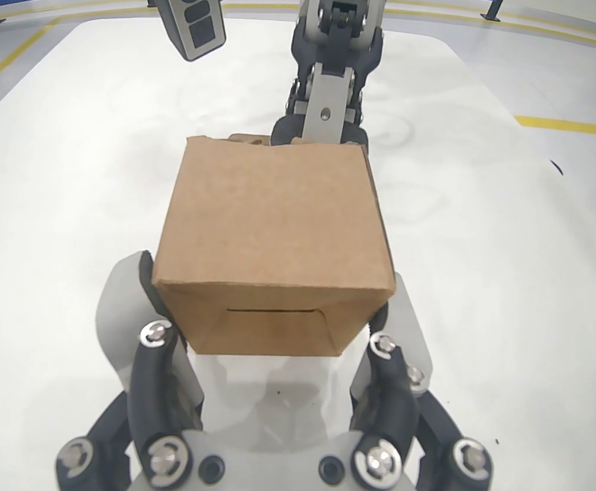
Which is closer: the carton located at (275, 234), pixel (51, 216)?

the carton located at (275, 234)

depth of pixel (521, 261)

roughly 0.216 metres

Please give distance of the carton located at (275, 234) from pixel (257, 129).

roughly 0.218 metres

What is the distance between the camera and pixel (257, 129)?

roughly 0.285 metres

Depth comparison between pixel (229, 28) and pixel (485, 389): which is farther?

pixel (229, 28)

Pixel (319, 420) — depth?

roughly 0.135 metres

